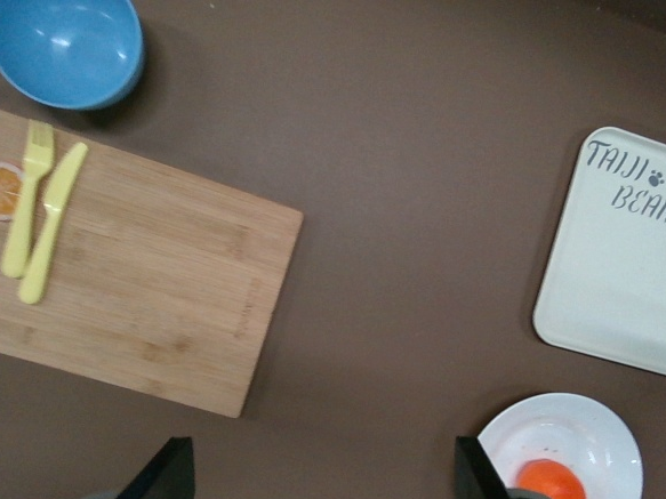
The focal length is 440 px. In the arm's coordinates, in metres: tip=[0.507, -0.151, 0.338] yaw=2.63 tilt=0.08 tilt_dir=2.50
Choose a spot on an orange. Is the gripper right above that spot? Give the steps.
Orange: at (546, 476)
Going straight down, the gripper lands at: (321, 305)
Gap right in the image ≈ 0.247 m
Gap up in the image ≈ -0.199 m
Image right, in the arm's axes = (cos(yaw), sin(yaw)) = (cos(2.63), sin(2.63)) = (-0.872, 0.490)
Image up, in the arm's axes = (-sin(yaw), cos(yaw)) = (-0.490, -0.872)
Move = gap right × image right + gap up × image up = 0.247 × (-0.872, 0.490) + (-0.199) × (-0.490, -0.872) = (-0.118, 0.295) m
Target = tip + move = (0.507, -0.151) + (-0.118, 0.295) = (0.389, 0.144) m
Length of the move = √((-0.118)² + 0.295²) = 0.318 m
Lined up (within 0.02 m)? 0.318 ≥ 0.02, so no
